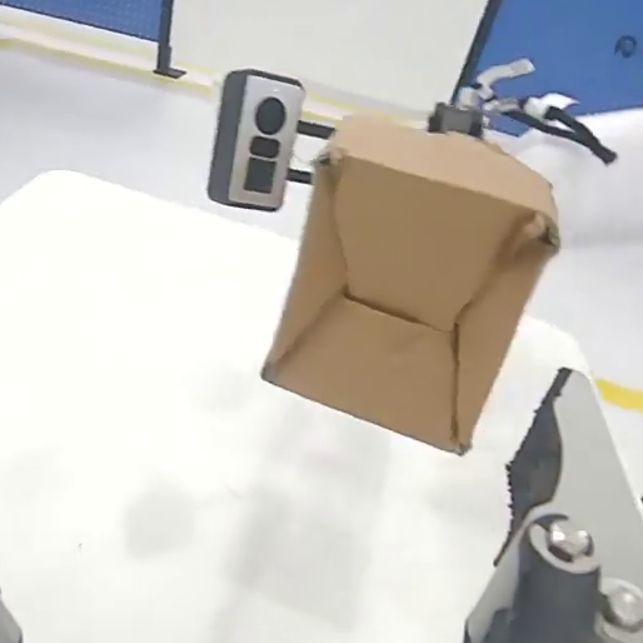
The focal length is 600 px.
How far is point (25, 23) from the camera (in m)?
3.07
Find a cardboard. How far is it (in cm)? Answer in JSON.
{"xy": [430, 235], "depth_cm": 17.7}
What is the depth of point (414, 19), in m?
2.59
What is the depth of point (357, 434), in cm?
43.7
